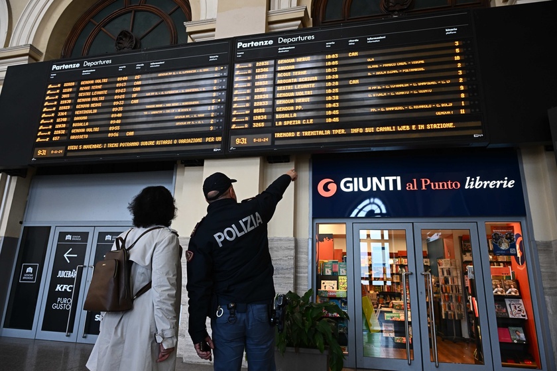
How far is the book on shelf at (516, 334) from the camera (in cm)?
388.1
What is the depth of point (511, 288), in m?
4.008
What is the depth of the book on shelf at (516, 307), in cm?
393.4
